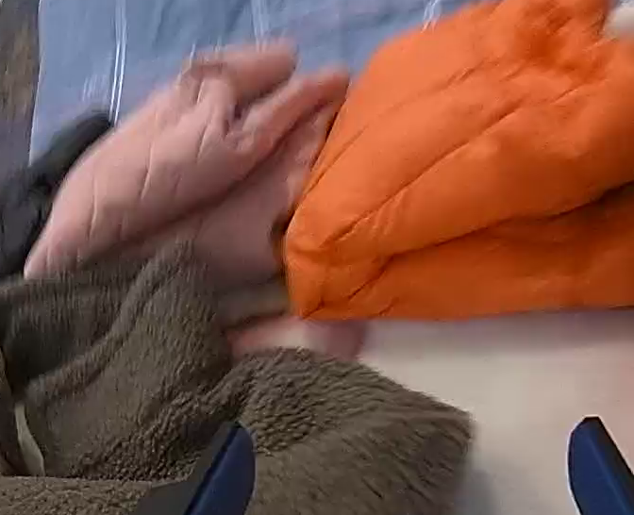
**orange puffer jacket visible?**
yes

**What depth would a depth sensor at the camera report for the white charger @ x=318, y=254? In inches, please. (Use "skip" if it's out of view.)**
skip

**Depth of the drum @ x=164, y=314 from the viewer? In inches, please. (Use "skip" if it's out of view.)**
skip

